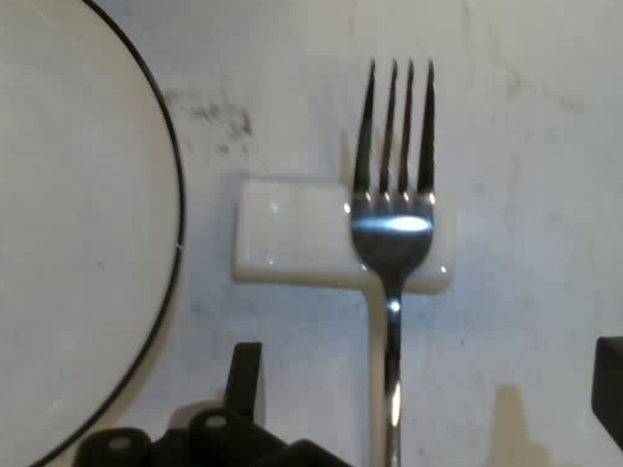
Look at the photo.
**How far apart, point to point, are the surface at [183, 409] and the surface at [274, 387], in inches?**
1.2 in

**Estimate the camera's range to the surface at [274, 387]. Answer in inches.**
9.7 in

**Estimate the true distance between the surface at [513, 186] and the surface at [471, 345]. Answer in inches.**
2.3 in

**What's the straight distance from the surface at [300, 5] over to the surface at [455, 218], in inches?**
3.9 in

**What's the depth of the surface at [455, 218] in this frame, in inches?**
10.0 in

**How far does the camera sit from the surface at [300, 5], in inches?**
10.9 in

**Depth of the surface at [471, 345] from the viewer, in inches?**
9.9 in

